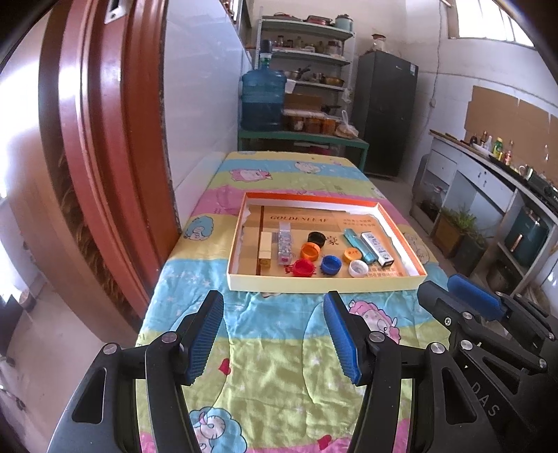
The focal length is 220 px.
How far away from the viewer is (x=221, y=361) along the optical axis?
20.0cm

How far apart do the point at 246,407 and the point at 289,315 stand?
0.125 m

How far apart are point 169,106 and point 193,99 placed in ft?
0.419

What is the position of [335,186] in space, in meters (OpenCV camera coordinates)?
(0.171, -0.147, 0.578)

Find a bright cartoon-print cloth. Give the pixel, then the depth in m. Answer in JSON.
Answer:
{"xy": [265, 366], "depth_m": 0.201}

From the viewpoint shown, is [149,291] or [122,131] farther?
[149,291]

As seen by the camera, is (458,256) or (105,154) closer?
(105,154)

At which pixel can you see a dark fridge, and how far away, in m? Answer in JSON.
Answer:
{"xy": [384, 115], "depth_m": 1.806}

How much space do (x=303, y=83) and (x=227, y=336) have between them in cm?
237.8

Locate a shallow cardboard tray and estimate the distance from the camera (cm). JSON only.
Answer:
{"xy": [324, 283], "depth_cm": 26.9}

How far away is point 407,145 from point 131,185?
2771mm

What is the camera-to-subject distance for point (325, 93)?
2.024 metres

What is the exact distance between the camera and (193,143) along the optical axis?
1.327ft

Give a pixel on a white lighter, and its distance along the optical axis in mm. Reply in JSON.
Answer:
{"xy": [380, 249], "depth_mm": 346}

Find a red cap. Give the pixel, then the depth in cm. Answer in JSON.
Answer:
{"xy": [302, 268], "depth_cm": 31.5}

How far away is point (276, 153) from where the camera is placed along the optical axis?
79.6cm

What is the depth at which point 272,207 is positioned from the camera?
45.4cm

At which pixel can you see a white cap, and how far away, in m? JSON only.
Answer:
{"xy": [358, 268], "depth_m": 0.322}

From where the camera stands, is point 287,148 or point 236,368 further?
point 287,148

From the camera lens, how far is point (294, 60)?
5.905 feet

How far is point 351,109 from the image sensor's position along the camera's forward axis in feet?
6.651

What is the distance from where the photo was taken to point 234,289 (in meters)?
0.275

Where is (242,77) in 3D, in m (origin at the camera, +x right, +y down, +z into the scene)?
(-0.185, -0.926, 0.972)
